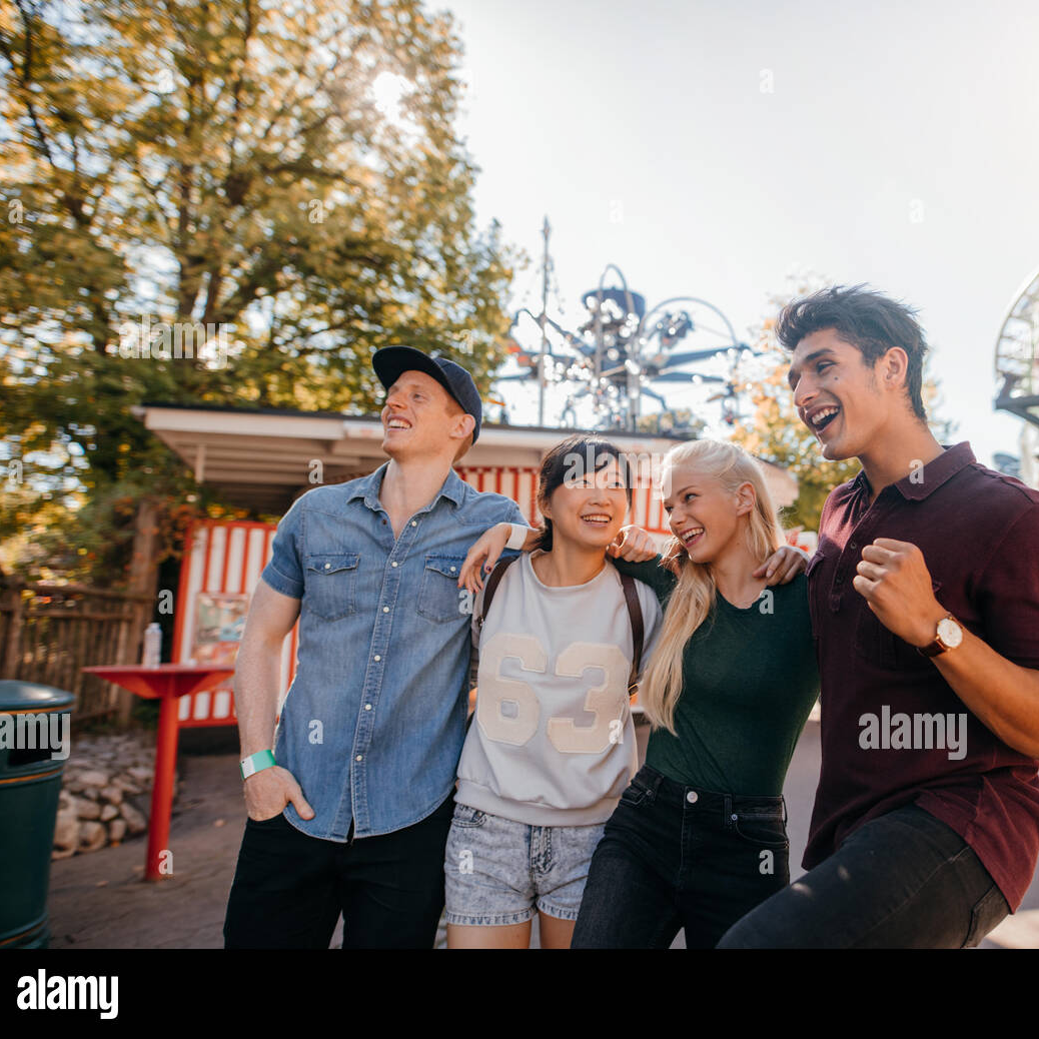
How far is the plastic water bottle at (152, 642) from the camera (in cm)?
614.5
